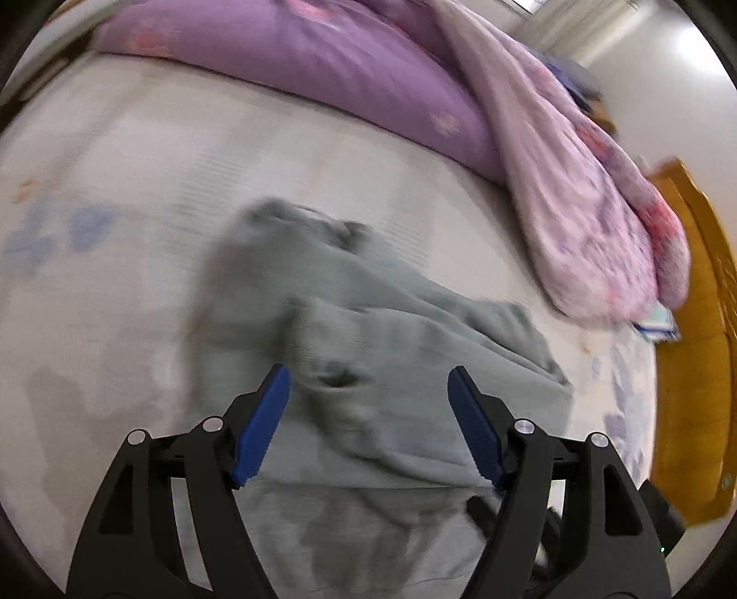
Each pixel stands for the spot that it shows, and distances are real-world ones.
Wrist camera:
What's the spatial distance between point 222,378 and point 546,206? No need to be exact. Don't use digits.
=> four hundred seventy-nine millimetres
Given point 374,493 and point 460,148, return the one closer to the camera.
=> point 374,493
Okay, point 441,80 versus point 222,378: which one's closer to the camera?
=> point 222,378
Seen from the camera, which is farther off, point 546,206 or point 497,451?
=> point 546,206
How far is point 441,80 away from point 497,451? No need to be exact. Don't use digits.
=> four hundred sixty-six millimetres
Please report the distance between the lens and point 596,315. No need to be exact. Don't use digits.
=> four hundred twenty-nine millimetres
